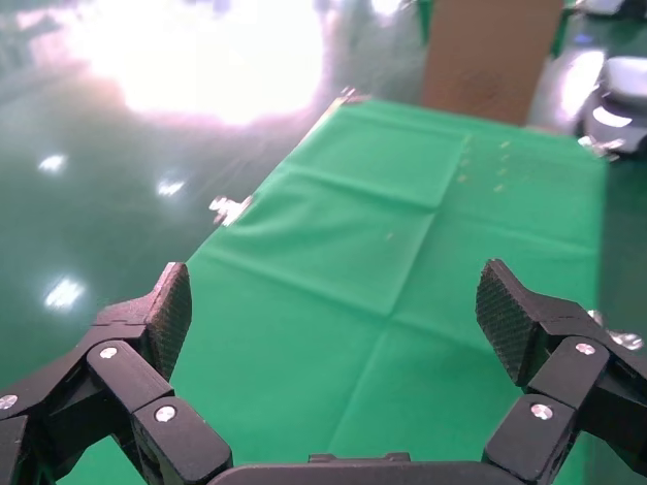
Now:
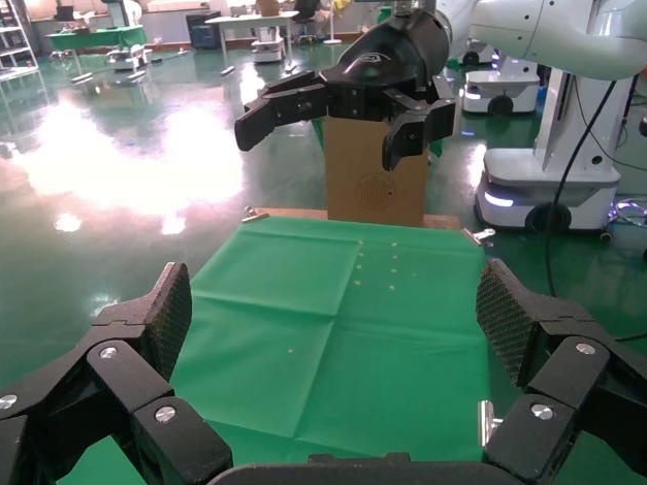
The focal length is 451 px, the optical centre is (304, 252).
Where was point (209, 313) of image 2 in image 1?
[305, 189]
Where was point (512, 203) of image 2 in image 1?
[627, 123]
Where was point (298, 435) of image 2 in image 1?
[395, 314]
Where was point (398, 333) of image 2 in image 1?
[503, 234]
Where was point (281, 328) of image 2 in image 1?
[379, 213]
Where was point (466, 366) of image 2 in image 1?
[576, 276]
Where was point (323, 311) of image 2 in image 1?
[424, 202]
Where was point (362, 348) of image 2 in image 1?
[464, 243]
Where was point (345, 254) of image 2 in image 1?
[449, 148]
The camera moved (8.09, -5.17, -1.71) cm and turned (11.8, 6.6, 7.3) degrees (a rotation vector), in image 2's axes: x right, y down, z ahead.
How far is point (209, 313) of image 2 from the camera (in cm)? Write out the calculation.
Same point in image 1: (305, 189)
Lens distortion: small
Without the rotation = (305, 189) rotated by (-11.8, -6.6, -7.3) degrees = (251, 286)
Parallax in x = 251 - 209 = 42 px
Pixels from centre = 251 - 304 = -53 px
Depth = (focal length * move right - pixels from centre * move ahead) / parallax = (451 * 8.09 - (-53) * (-1.71)) / 42 = (3648.59 - 90.63) / 42 = 3557.96 / 42 = 84.7 cm
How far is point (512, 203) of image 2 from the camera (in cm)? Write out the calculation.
Same point in image 1: (627, 123)
Lens distortion: small
Without the rotation = (627, 123) rotated by (-11.8, -6.6, -7.3) degrees = (532, 192)
Parallax in x = 532 - 512 = 20 px
Pixels from centre = 532 - 304 = 228 px
Depth = (focal length * move right - pixels from centre * move ahead) / parallax = (451 * 8.09 - 228 * (-1.71)) / 20 = (3648.59 - (-389.88)) / 20 = 4038.47 / 20 = 201.9 cm
